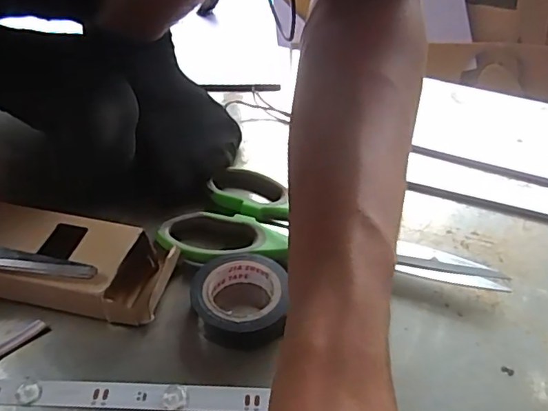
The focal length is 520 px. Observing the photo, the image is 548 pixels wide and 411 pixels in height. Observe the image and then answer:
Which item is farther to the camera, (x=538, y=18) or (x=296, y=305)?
(x=538, y=18)

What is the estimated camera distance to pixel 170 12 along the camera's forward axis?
1.156 ft

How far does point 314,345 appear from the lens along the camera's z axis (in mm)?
157

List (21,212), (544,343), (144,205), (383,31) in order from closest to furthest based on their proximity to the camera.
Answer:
1. (383,31)
2. (544,343)
3. (21,212)
4. (144,205)

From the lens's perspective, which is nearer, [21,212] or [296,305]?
[296,305]

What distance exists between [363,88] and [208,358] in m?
0.17

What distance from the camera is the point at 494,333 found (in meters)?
0.31

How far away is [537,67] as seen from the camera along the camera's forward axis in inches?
41.22

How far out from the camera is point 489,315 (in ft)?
1.06

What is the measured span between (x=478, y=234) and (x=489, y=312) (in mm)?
73

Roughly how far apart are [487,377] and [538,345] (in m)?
0.04

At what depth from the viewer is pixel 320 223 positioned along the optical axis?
0.684 ft

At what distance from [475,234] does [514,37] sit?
84.0cm

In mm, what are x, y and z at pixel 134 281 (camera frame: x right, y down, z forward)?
(-89, 49, 335)

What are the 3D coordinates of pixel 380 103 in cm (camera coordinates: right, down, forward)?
(5.0, -4.8, 24.6)

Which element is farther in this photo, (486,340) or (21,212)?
(21,212)

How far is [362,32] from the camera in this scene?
0.886 feet

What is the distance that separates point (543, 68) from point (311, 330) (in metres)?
1.07

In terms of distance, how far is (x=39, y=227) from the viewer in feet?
1.10

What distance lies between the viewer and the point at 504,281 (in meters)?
0.34

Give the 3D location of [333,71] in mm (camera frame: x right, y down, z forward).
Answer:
(31, -71, 274)

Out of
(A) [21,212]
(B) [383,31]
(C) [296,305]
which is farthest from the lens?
(A) [21,212]

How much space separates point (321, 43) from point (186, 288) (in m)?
0.18
